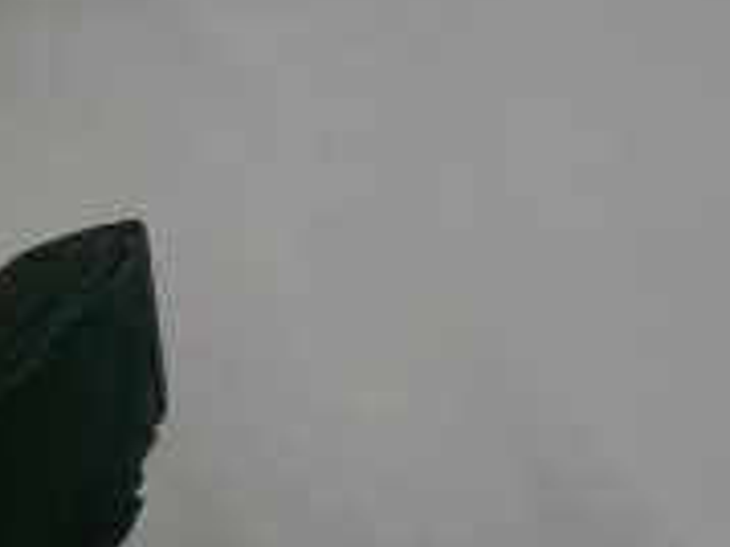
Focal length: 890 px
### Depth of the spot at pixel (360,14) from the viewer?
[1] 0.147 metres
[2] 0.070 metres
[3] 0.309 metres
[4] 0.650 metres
[3] 0.309 metres

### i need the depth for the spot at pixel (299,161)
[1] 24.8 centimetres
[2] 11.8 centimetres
[1] 24.8 centimetres

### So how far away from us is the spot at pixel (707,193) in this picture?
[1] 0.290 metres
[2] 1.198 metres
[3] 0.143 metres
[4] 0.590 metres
[1] 0.290 metres

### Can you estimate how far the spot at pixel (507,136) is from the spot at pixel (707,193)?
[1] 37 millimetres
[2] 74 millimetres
[2] 74 millimetres

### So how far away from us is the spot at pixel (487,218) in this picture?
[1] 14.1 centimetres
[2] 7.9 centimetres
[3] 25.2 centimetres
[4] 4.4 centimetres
[3] 25.2 centimetres

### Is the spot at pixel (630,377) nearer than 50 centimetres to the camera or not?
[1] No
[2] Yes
[2] Yes

